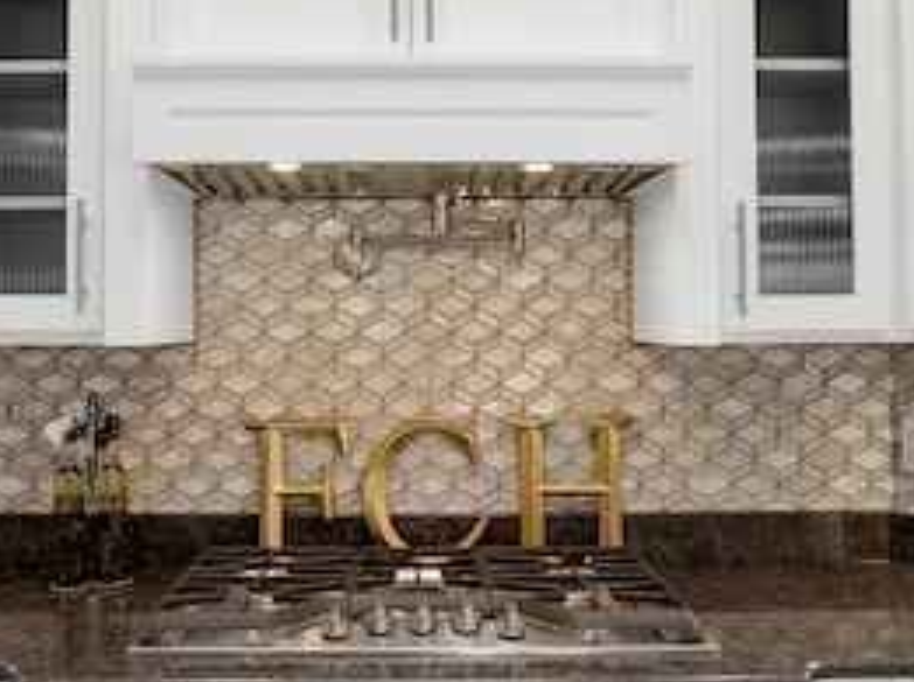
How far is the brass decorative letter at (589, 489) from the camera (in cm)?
237.0
